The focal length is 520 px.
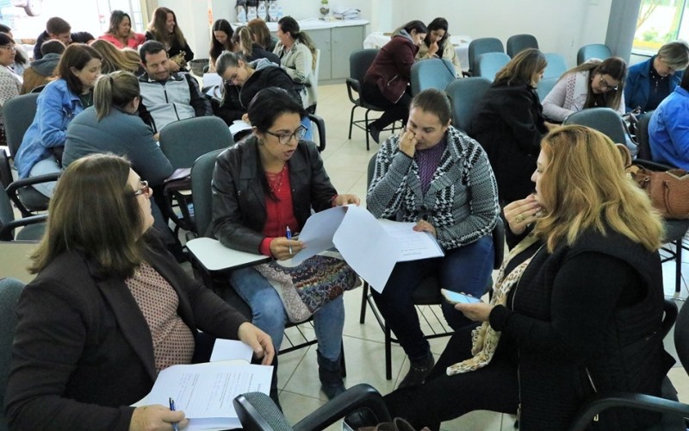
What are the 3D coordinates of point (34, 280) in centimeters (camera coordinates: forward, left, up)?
(118, 70, -15)

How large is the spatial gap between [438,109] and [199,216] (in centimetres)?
104

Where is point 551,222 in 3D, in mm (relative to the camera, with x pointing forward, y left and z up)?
(1436, -570, -20)

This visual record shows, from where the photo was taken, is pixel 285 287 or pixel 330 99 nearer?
pixel 285 287

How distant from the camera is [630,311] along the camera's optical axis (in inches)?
51.0

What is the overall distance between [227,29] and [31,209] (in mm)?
3008

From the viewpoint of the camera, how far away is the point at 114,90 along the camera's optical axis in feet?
8.32

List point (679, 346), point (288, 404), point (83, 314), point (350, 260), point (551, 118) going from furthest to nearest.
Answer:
point (551, 118) → point (288, 404) → point (350, 260) → point (679, 346) → point (83, 314)

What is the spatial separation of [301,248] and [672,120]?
2227 millimetres

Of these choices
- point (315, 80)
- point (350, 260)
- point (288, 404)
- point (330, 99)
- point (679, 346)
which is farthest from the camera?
point (330, 99)

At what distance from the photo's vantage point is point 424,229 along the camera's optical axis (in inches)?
81.2

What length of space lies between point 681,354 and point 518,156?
1880 mm

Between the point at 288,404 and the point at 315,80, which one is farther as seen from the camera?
the point at 315,80

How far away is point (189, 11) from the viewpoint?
25.1 feet

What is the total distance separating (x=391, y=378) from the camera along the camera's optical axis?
2.21m

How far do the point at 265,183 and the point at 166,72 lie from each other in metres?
1.94

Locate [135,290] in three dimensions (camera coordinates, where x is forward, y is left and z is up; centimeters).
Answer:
(136, 55, -19)

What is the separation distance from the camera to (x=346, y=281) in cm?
193

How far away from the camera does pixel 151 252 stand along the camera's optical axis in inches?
57.9

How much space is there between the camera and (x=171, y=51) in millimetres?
5457

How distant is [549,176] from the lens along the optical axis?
1446mm

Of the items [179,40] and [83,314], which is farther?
[179,40]

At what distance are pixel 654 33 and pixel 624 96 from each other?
9.20ft
